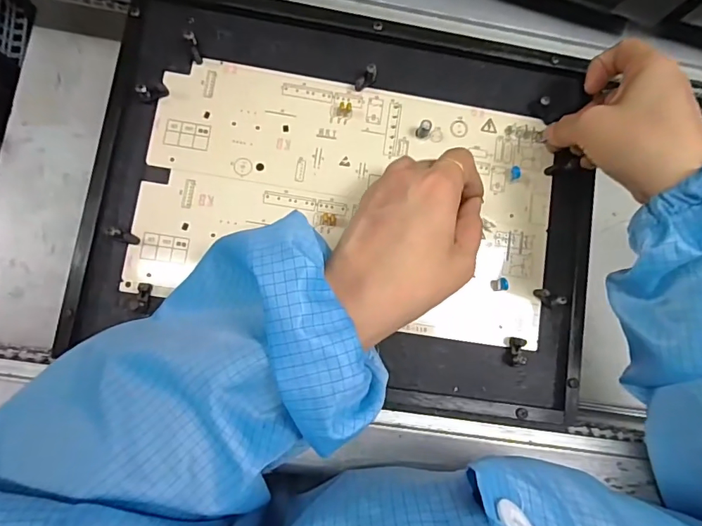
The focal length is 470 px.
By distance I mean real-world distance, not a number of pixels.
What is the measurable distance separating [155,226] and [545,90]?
30.0 centimetres

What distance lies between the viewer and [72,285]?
30.0 centimetres

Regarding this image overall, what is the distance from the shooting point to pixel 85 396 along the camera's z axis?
0.25m

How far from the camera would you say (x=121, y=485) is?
0.22 metres

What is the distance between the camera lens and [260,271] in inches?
8.50

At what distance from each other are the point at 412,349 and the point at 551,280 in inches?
4.49

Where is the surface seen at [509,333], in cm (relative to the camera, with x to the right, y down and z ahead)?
(11.4, 5.1, 33.5)

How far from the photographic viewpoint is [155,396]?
0.765 ft

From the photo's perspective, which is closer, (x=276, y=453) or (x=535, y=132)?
(x=276, y=453)

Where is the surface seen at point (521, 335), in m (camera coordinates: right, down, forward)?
(0.123, 0.052, 0.335)

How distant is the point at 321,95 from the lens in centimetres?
34.0

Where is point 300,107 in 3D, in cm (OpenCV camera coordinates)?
(-3.6, -11.2, 33.7)

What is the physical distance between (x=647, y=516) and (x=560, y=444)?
0.329 ft

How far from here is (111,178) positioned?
315 mm

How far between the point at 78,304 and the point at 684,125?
0.38 metres

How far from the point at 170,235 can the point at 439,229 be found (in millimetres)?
186

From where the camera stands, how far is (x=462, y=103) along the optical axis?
35.4 cm

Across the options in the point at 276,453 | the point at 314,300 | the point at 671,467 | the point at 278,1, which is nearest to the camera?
the point at 314,300

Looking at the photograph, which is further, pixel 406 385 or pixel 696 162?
pixel 406 385

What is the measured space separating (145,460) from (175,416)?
0.077 feet

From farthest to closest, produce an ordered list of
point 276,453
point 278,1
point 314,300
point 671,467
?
point 278,1
point 671,467
point 276,453
point 314,300

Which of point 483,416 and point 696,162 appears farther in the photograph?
point 483,416

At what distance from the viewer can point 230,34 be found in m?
0.34
